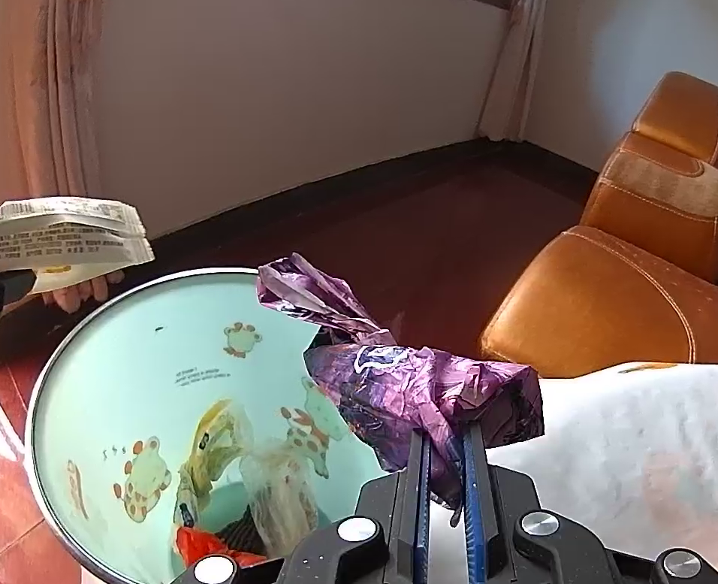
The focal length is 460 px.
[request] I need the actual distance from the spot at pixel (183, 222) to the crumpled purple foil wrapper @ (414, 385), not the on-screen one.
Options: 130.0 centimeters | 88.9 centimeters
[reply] 130.0 centimeters
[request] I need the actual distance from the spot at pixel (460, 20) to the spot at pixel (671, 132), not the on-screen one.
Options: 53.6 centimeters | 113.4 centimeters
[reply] 113.4 centimeters
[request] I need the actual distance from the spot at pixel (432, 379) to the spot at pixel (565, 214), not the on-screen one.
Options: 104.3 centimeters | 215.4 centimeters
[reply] 215.4 centimeters
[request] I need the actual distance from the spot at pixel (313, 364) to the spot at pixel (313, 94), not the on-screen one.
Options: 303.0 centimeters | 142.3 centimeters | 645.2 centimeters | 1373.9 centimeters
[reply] 142.3 centimeters
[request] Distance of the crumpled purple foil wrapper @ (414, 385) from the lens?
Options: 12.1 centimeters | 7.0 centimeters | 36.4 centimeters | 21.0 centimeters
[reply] 12.1 centimeters
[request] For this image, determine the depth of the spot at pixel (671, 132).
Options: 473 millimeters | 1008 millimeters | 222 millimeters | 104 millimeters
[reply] 1008 millimeters
